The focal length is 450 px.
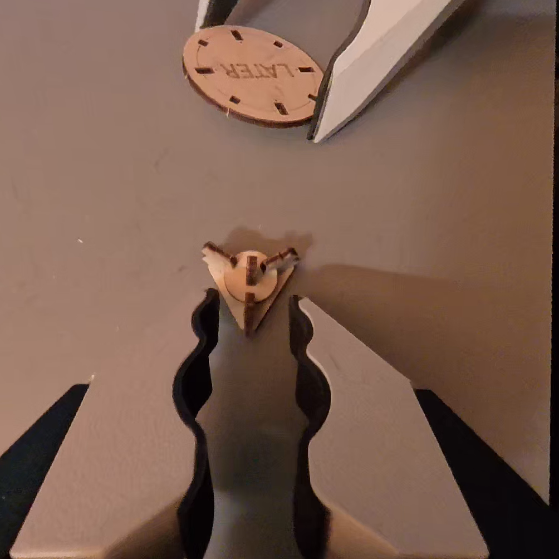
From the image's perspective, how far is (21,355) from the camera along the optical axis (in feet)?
0.50

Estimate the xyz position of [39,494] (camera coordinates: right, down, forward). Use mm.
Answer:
(-39, 35, 66)

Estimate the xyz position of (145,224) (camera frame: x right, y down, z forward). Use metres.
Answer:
(-0.050, -0.019, 0.168)

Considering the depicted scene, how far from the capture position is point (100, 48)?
0.641 ft

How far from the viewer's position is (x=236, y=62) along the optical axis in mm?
171

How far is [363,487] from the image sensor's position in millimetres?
70

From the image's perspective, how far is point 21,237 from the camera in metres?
0.17

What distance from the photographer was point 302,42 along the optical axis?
19.4 centimetres

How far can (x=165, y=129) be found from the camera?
18.2 centimetres

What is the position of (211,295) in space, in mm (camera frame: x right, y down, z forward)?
(-20, 6, 131)

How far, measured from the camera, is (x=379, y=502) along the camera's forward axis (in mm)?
67

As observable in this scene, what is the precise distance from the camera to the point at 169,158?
0.18m
